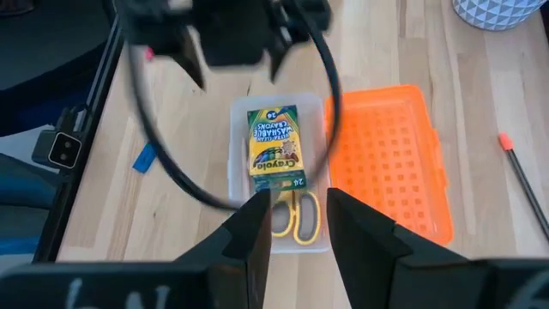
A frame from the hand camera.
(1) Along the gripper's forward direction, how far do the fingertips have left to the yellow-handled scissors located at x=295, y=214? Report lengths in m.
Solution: roughly 0.225m
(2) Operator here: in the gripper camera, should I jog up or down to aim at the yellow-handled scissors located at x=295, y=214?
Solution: down
